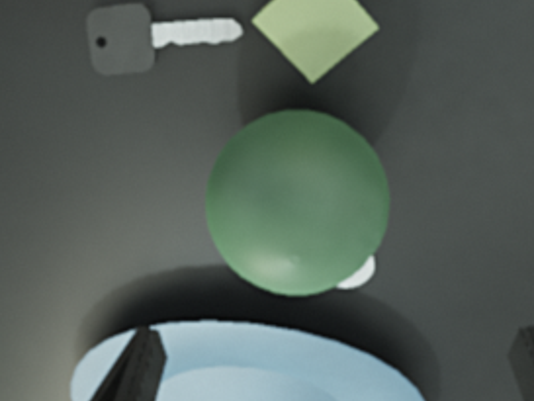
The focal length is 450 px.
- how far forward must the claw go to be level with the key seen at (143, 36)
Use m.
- I'd say 0.070 m.
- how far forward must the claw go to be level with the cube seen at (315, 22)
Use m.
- I'd say 0.049 m.
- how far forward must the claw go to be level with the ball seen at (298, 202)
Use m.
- I'd say 0.020 m.
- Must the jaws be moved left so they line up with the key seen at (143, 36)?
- Yep.
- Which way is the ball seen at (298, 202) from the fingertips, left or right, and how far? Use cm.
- 1.2 cm left, approximately.
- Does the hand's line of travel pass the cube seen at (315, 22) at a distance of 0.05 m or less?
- Nope.
